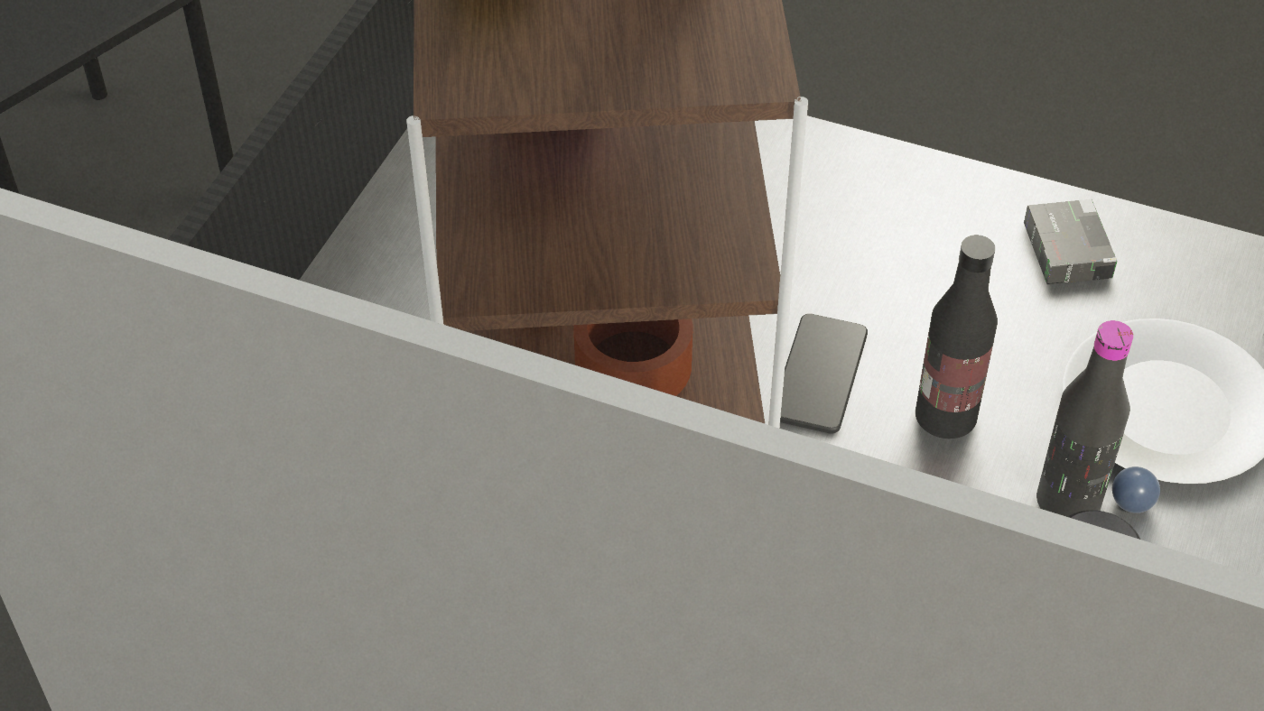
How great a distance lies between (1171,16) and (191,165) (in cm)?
182.7

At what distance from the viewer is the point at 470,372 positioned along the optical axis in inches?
45.09

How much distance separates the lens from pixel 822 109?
11.338ft

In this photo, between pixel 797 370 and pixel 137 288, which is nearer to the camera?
pixel 137 288

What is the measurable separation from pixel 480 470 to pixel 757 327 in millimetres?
754

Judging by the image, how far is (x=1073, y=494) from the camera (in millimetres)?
1737

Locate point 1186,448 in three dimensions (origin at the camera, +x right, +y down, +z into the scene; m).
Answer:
(0.525, 0.088, 1.824)

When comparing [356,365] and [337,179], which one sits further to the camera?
[337,179]

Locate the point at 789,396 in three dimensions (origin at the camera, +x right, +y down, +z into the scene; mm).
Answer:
(152, 40, 1862)

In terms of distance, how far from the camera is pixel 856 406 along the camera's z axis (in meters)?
1.864

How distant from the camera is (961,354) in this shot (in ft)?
5.726

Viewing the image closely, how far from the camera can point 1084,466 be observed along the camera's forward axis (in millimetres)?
1704

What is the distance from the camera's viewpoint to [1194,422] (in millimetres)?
1844

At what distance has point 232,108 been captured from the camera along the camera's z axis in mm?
3461

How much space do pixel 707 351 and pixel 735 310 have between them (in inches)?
8.65

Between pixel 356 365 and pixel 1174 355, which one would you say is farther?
pixel 1174 355

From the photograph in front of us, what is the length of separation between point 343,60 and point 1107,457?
0.837 metres
